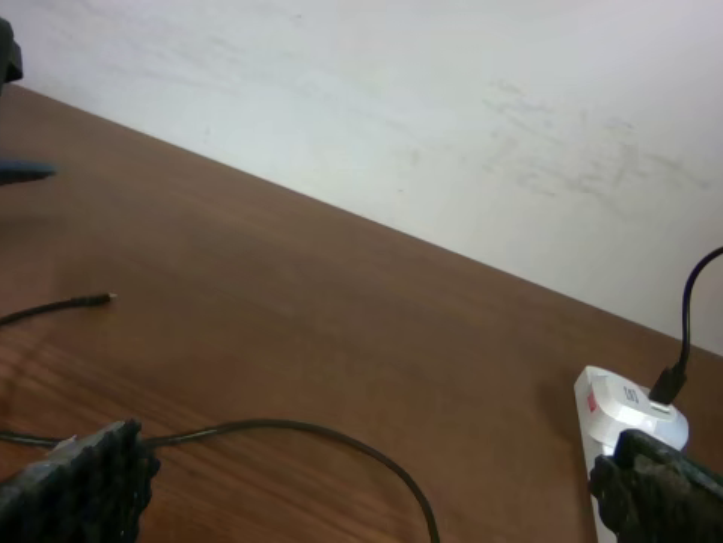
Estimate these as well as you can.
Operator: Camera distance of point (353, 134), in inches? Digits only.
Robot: 23.6
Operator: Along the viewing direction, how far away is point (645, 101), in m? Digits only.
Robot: 0.500
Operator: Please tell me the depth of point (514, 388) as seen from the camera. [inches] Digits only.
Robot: 16.5
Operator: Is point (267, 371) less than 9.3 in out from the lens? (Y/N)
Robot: N
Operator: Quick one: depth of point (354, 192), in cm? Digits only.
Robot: 63.0
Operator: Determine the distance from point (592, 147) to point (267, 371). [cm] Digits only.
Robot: 42.6
